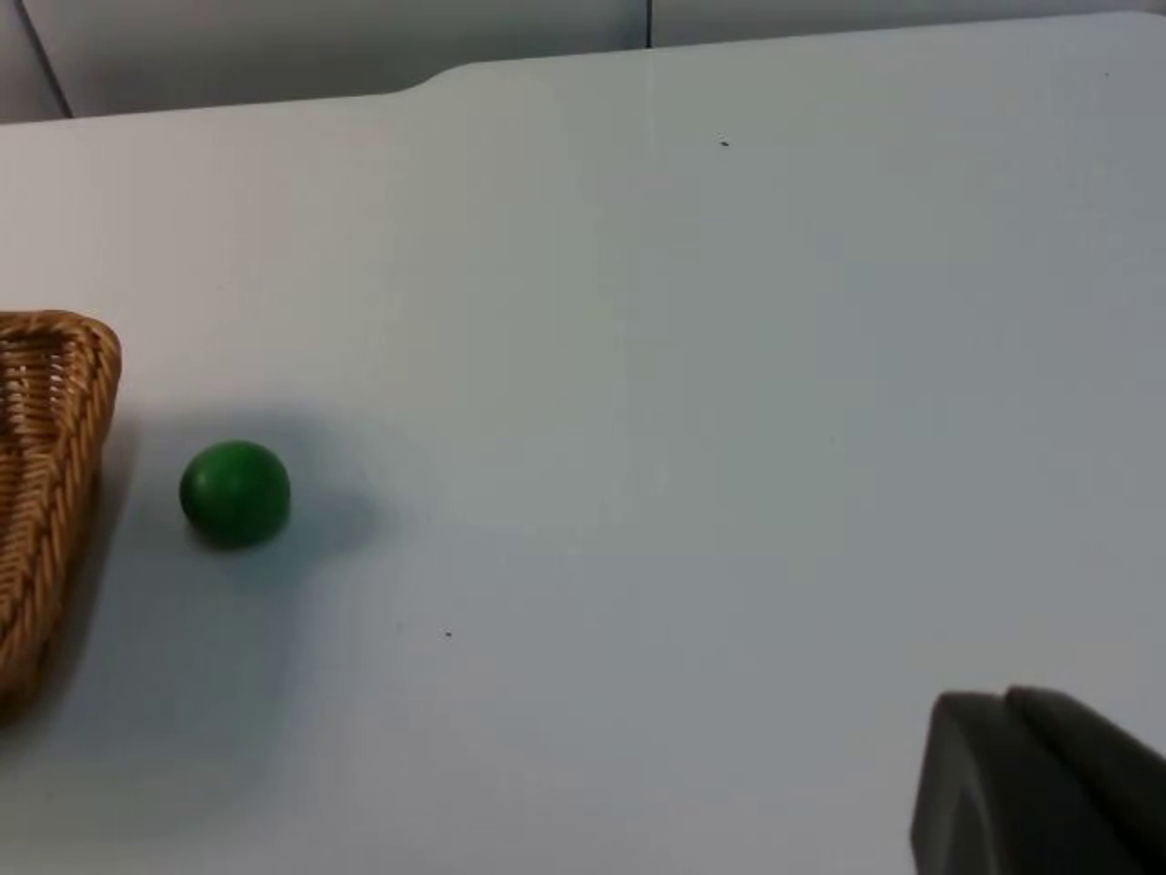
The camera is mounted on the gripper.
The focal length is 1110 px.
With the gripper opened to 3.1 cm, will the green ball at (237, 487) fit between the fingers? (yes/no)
No
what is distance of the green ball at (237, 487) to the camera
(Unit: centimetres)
About 45.5 cm from the camera.
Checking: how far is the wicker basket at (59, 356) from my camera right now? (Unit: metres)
Close to 0.497 m.
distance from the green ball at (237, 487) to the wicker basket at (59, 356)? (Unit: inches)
Best guess: 4.5 in.
